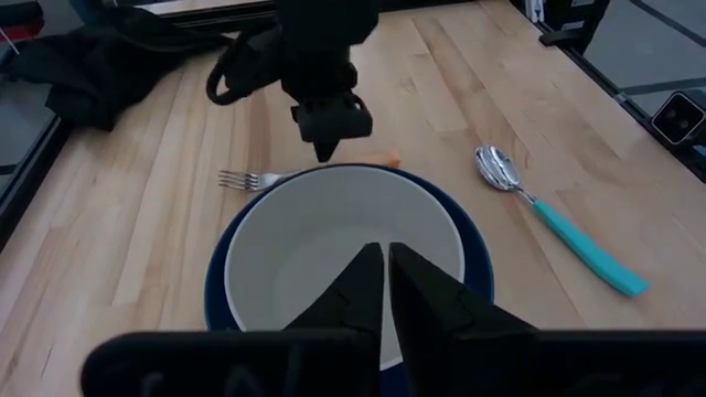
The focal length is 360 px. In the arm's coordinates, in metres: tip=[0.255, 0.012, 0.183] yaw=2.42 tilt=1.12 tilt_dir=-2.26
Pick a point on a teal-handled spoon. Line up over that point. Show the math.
Teal-handled spoon: pixel (496, 167)
Where the gripper would land: below the image
Gap right in the image ≈ 0.122 m
Gap up in the image ≈ 0.216 m
Image right, in the arm's axes = (cos(yaw), sin(yaw)) = (cos(2.42), sin(2.42)) = (-0.751, 0.661)
Image up, in the arm's axes = (-sin(yaw), cos(yaw)) = (-0.661, -0.751)
Move = gap right × image right + gap up × image up = 0.122 × (-0.751, 0.661) + 0.216 × (-0.661, -0.751) = (-0.234, -0.082) m
Target = tip + move = (0.255, 0.012) + (-0.234, -0.082) = (0.021, -0.070) m
Length of the move = √((-0.234)² + (-0.082)²) = 0.248 m
Lined up before the move (within 0.02 m)? 0.248 ≥ 0.02, so no
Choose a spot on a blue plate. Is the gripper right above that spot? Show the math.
Blue plate: pixel (479, 270)
Where the gripper would land: below the image
Gap right in the image ≈ 0.062 m
Gap up in the image ≈ 0.068 m
Image right, in the arm's axes = (cos(yaw), sin(yaw)) = (cos(2.42), sin(2.42)) = (-0.751, 0.661)
Image up, in the arm's axes = (-sin(yaw), cos(yaw)) = (-0.661, -0.751)
Move = gap right × image right + gap up × image up = 0.062 × (-0.751, 0.661) + 0.068 × (-0.661, -0.751) = (-0.092, -0.010) m
Target = tip + move = (0.255, 0.012) + (-0.092, -0.010) = (0.163, 0.002) m
Length of the move = √((-0.092)² + (-0.010)²) = 0.093 m
Lined up (within 0.02 m)? 0.093 ≥ 0.02, so no
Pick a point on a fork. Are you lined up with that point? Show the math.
Fork: pixel (241, 181)
Where the gripper would land: below the image
Gap right in the image ≈ -0.149 m
Gap up in the image ≈ 0.222 m
Image right, in the arm's axes = (cos(yaw), sin(yaw)) = (cos(2.42), sin(2.42)) = (-0.751, 0.661)
Image up, in the arm's axes = (-sin(yaw), cos(yaw)) = (-0.661, -0.751)
Move = gap right × image right + gap up × image up = -0.149 × (-0.751, 0.661) + 0.222 × (-0.661, -0.751) = (-0.035, -0.265) m
Target = tip + move = (0.255, 0.012) + (-0.035, -0.265) = (0.220, -0.253) m
Length of the move = √((-0.035)² + (-0.265)²) = 0.267 m
Lined up (within 0.02 m)? 0.267 ≥ 0.02, so no
